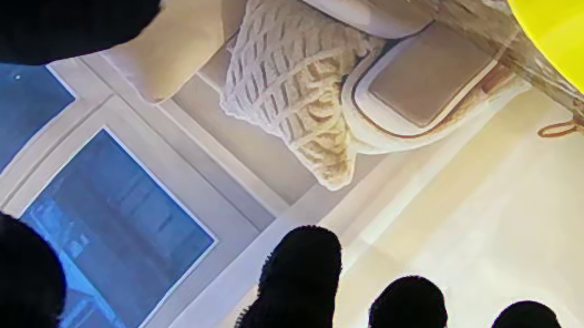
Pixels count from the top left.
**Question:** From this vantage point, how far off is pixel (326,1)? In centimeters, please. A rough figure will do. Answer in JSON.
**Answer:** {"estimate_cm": 69}

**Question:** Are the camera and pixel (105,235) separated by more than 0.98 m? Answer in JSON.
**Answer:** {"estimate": false}

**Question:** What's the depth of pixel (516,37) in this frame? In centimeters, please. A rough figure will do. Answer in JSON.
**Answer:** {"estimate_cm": 48}

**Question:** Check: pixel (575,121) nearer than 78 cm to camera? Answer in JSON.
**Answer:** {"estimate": true}

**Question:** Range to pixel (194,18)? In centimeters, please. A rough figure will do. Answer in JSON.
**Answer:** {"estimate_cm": 75}

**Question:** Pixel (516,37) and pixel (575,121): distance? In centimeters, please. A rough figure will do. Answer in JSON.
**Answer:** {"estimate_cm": 12}

